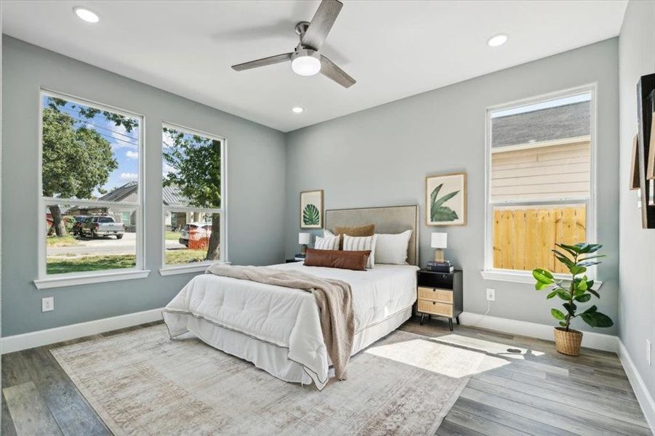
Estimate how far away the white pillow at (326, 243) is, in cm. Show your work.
Opposite edges: (314, 242), (339, 242)
Physical size: about 33.6 cm
Size in pixels = 339 - 314 = 25 px
Focal length: about 360 px
Depth = focal length * physical size / size in pixels = 360 * 33.6 / 25 = 483.8 cm
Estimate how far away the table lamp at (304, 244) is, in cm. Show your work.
Opposite edges: (304, 232), (304, 255)
Physical size: about 37.6 cm
Size in pixels = 255 - 232 = 23 px
Depth = focal length * physical size / size in pixels = 360 * 37.6 / 23 = 588.5 cm
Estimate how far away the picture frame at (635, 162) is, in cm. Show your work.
Opposite edges: (634, 136), (634, 190)
Physical size: about 36.7 cm
Size in pixels = 190 - 136 = 54 px
Depth = focal length * physical size / size in pixels = 360 * 36.7 / 54 = 244.7 cm
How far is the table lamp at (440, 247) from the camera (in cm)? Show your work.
Opposite edges: (438, 232), (438, 262)
Physical size: about 36.1 cm
Size in pixels = 262 - 232 = 30 px
Depth = focal length * physical size / size in pixels = 360 * 36.1 / 30 = 433.2 cm
